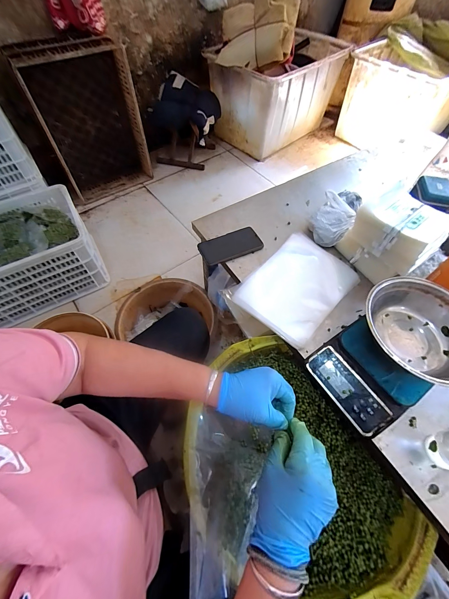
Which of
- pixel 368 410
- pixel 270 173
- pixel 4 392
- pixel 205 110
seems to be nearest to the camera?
pixel 4 392

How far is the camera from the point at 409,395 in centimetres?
43.7

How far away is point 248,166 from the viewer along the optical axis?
5.105 feet

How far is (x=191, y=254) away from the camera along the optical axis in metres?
1.182

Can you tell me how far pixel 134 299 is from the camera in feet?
3.030

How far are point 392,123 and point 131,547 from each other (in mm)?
2185

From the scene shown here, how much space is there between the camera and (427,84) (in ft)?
4.294

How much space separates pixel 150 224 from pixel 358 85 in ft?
4.971

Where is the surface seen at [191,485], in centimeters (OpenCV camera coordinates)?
(-5.5, 29.8, 44.9)

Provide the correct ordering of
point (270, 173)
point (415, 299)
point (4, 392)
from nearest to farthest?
point (4, 392)
point (415, 299)
point (270, 173)

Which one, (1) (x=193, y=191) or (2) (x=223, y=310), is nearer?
(2) (x=223, y=310)

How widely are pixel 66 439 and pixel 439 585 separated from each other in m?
0.672

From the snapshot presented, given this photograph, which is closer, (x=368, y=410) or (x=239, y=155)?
(x=368, y=410)

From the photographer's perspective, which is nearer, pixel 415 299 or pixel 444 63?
pixel 415 299

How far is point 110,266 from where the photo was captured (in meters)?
1.150

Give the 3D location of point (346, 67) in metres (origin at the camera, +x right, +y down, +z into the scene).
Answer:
(0.823, -1.583, 1.703)

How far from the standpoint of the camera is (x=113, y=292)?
1083 millimetres

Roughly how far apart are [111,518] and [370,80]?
211.1cm

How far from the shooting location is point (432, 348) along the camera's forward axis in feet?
1.585

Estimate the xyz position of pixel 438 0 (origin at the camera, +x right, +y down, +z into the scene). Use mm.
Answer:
(1421, -2000, 1653)

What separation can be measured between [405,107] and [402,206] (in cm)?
144.9

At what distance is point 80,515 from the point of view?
0.261m

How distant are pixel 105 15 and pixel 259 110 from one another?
789mm
